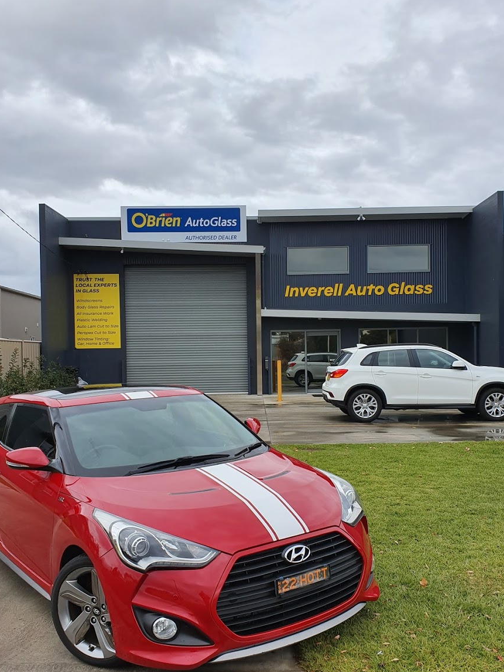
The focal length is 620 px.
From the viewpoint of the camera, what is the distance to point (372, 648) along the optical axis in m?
3.38

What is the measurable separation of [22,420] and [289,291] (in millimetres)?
18145

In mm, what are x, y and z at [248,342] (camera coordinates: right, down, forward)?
(-143, 247, 22690)

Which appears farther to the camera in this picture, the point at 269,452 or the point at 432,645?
the point at 269,452

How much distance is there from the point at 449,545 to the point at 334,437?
21.1ft

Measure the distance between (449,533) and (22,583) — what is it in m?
3.46

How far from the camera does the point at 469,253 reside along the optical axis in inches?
874

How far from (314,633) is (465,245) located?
2115 centimetres

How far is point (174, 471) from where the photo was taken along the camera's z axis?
3.80 meters

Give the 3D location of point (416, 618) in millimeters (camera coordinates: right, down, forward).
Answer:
(980, 1688, 3699)

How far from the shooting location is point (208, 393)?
22.1m

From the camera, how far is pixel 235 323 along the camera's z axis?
22.8 metres

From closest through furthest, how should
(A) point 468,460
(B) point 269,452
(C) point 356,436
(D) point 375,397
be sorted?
(B) point 269,452
(A) point 468,460
(C) point 356,436
(D) point 375,397

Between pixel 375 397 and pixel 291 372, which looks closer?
pixel 375 397

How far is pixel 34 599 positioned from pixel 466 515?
3.85m

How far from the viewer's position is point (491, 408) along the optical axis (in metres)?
13.6

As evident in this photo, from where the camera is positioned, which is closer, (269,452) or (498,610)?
(498,610)

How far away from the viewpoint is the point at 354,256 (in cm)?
2237

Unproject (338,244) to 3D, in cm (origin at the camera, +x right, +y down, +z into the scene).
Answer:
(312, -332, 2239)

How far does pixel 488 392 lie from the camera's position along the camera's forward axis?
44.5ft

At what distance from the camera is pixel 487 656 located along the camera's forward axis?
3.26m

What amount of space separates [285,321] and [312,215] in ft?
12.8

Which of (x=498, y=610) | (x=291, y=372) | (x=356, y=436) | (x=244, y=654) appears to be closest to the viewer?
(x=244, y=654)
